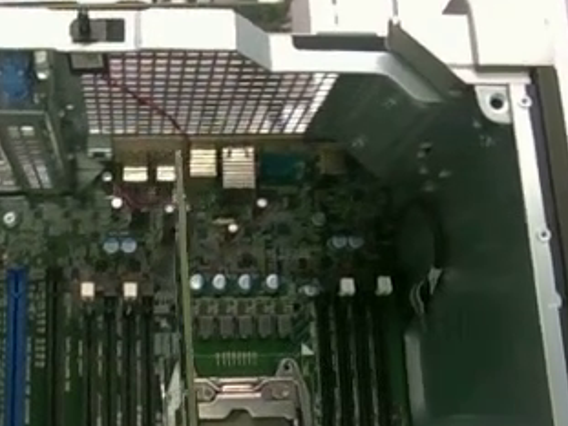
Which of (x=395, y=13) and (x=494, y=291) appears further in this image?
(x=395, y=13)

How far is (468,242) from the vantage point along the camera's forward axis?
331 mm

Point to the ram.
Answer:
(187, 289)

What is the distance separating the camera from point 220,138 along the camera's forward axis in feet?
1.224

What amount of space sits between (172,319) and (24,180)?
0.106m

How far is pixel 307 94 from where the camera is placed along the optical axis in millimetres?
337

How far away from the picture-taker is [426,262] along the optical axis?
373 millimetres

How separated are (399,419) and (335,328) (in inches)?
2.27

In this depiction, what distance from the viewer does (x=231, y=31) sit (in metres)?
0.263

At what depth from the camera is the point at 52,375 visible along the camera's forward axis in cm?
34.7

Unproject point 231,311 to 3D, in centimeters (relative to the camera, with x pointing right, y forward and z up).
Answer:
(-2.9, 38.3, -5.3)

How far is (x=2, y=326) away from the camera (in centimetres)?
35.7

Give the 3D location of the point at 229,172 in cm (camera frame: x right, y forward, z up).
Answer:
(-2.9, 37.6, 2.1)

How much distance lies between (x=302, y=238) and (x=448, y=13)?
0.487 feet

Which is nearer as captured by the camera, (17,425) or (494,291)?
(494,291)

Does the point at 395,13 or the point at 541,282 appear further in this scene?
the point at 395,13

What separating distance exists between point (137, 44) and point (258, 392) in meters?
0.195

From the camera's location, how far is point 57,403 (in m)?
0.350
